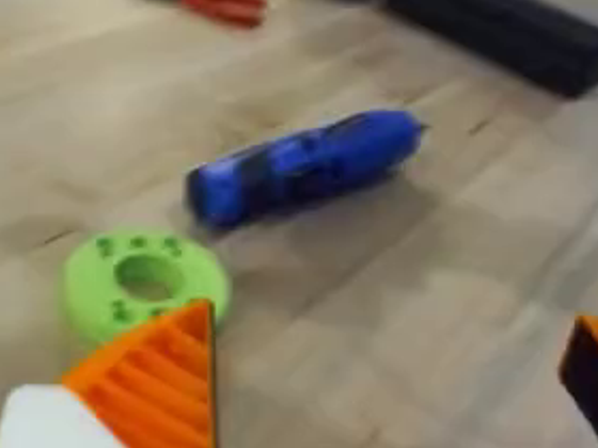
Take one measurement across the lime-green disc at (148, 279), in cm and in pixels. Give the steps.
Actual size ≈ 8.9 cm
Endpoints: (64, 296), (221, 265)
Size in pixels = √((221 − 64)² + (296 − 265)²) = 160 px
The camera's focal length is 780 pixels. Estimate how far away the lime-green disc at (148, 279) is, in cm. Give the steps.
Distance from the camera = focal length × actual size / size in pixels = 780 × 8.9 / 160 = 43.4 cm
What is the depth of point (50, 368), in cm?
38.4
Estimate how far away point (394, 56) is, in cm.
75.5
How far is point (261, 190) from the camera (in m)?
0.49
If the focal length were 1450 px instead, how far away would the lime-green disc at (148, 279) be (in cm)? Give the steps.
Distance from the camera = focal length × actual size / size in pixels = 1450 × 8.9 / 160 = 80.7 cm
